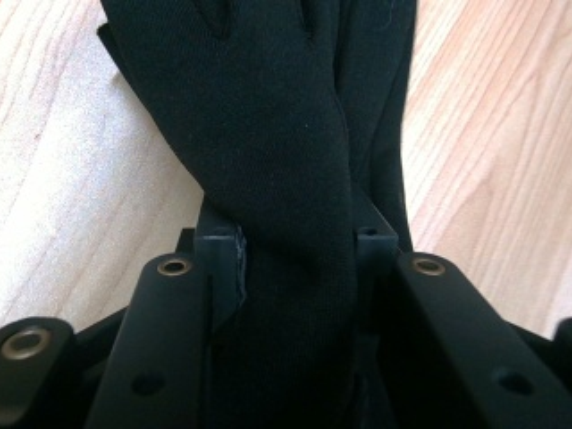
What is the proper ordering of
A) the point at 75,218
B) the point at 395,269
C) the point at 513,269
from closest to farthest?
the point at 395,269
the point at 75,218
the point at 513,269

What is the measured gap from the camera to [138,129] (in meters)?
0.114

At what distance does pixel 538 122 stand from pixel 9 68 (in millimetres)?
183

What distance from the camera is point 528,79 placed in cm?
15.8

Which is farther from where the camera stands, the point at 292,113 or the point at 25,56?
the point at 25,56

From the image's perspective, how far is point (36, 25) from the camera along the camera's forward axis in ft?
0.366

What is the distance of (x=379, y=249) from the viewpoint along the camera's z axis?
84mm

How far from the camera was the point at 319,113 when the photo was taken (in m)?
0.085

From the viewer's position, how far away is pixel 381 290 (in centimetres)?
8.7

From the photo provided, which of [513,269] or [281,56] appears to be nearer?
[281,56]

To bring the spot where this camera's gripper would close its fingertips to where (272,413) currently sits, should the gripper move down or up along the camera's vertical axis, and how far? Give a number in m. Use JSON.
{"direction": "down", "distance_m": 0.042}

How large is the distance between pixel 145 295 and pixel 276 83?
0.051 m

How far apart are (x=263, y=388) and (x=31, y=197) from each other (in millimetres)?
81

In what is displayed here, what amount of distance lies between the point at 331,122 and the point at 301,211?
21mm

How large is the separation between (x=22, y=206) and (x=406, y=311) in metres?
0.102

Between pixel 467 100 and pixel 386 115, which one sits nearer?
pixel 386 115

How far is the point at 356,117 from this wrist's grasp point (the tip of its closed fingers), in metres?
0.036

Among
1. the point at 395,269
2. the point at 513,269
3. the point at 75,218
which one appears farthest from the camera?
the point at 513,269

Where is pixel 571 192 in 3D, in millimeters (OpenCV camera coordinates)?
(105, -8, 152)

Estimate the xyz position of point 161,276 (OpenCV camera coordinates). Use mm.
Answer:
(-24, 12, 72)

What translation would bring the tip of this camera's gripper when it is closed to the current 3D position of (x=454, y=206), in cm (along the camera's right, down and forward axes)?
(5.7, -0.5, 2.6)

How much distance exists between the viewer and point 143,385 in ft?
0.165

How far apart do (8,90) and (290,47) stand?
3.35 inches

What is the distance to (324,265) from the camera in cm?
8.3

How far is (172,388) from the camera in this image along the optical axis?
0.048m

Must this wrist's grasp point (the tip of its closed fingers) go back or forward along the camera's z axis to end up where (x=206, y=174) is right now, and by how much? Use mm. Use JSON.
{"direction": "back", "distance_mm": 24}

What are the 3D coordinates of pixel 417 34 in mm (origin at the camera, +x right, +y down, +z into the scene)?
(48, -67, 148)
